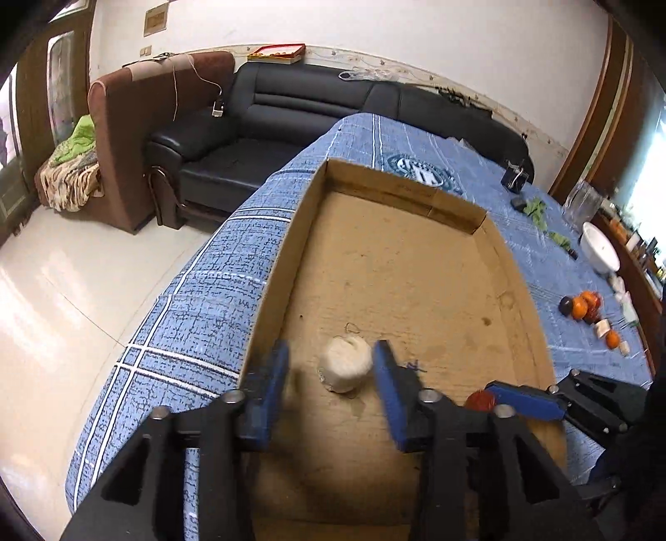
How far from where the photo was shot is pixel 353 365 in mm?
115

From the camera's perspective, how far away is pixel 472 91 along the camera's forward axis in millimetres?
1028

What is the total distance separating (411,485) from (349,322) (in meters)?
0.113

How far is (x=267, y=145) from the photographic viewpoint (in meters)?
1.174

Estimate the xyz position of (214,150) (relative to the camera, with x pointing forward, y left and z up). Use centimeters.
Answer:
(106.7, 58.5, 64.9)

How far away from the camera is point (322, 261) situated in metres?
0.200

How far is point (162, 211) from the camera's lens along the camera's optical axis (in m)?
1.157

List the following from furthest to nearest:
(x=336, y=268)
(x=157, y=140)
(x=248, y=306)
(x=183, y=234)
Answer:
(x=183, y=234) > (x=157, y=140) > (x=336, y=268) > (x=248, y=306)

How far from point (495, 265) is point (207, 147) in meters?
1.263

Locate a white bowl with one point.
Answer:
[599,248]

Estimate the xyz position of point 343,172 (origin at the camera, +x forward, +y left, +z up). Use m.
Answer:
(0.256, -0.012, 0.114)

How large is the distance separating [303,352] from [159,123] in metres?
1.419

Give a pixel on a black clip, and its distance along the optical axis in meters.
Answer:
[513,176], 0.452 meters

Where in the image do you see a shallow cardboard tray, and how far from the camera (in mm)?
(288,257), 164 mm

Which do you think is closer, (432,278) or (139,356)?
(139,356)

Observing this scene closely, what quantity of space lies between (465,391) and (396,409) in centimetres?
10.6

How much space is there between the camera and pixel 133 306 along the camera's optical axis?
90.4 centimetres

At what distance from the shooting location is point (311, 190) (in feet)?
0.691

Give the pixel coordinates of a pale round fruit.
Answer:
[344, 364]

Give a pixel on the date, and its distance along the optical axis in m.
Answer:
(478, 399), 0.122 m

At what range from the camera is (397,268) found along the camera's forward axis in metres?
0.211

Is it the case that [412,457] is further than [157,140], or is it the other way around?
[157,140]
